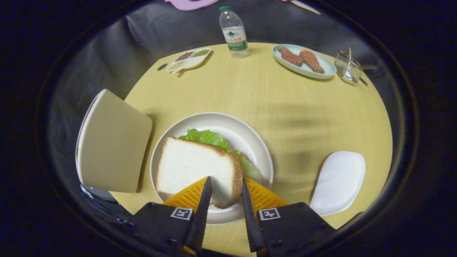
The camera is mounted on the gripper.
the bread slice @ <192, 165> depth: 141mm
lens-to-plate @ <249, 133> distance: 177mm
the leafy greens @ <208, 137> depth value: 175mm
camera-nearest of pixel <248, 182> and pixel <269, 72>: pixel <248, 182>
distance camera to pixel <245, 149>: 183mm
